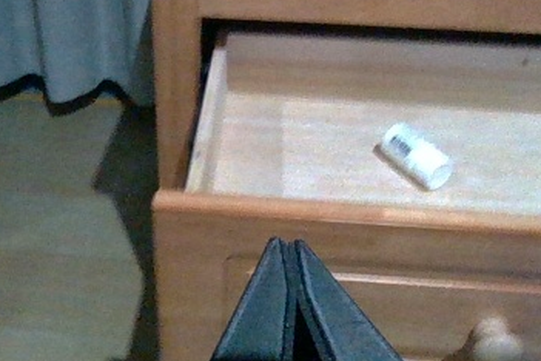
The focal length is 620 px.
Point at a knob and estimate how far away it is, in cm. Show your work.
Pixel: (495, 344)
Opposite edges: (472, 340), (521, 340)
Apparent span = 521 − 472 = 49 px
Physical span ≈ 2.5 cm
Depth = focal length × physical span ÷ apparent span = 620 × 2.5 ÷ 49 = 31.6 cm
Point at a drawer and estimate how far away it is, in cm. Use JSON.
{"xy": [444, 256], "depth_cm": 29.9}
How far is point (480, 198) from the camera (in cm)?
43.5
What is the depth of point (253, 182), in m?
0.447
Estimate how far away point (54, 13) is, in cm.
102.0
